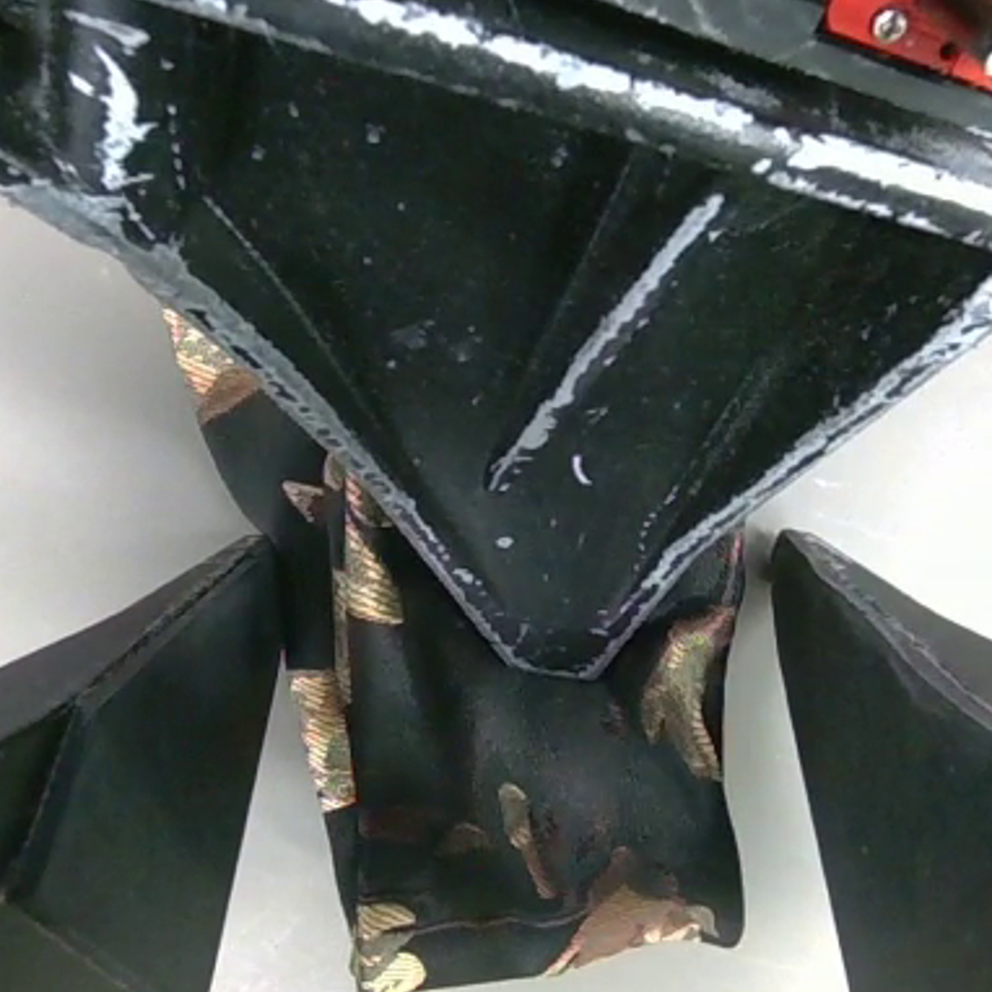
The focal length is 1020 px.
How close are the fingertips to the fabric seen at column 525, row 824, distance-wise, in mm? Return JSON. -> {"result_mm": 39}
